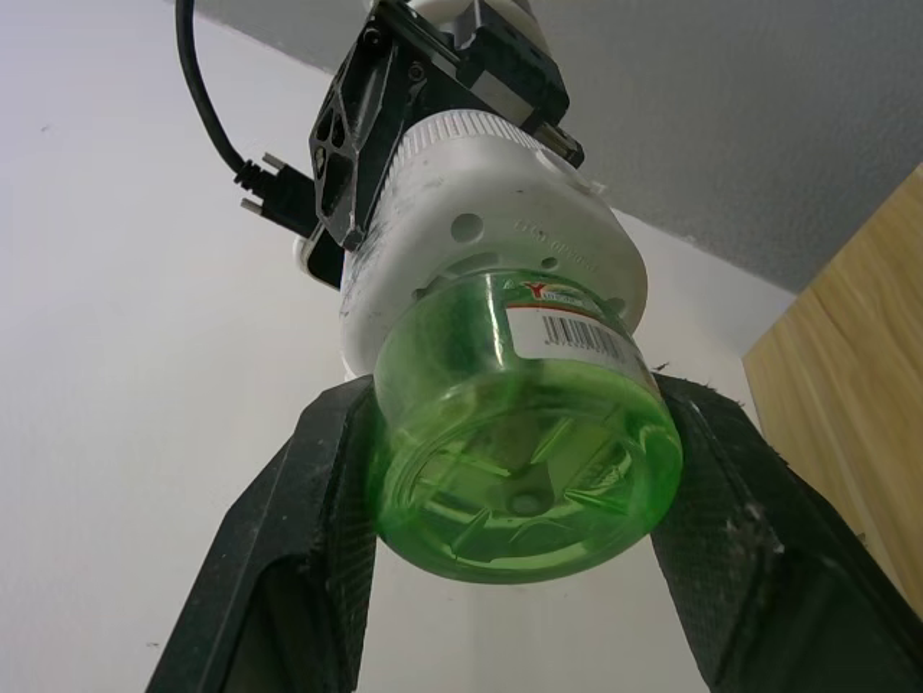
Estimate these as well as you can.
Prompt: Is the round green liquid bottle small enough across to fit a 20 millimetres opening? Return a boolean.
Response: false

